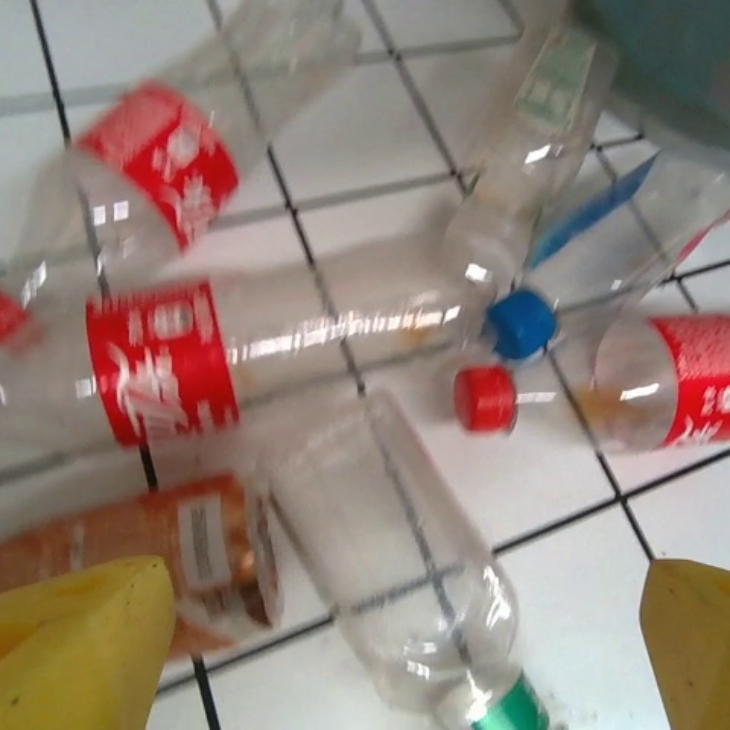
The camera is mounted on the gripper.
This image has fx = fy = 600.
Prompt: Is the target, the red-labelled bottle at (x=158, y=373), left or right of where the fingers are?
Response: Left

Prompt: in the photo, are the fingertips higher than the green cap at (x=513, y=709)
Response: Yes

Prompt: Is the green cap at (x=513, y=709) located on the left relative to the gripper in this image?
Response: No

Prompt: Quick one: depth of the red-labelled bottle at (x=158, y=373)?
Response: 21.4 centimeters

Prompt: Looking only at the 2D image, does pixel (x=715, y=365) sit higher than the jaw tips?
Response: Yes

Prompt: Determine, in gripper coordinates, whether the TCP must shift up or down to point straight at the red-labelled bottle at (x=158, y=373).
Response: Down

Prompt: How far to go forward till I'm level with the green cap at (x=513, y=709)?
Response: 6.1 centimeters

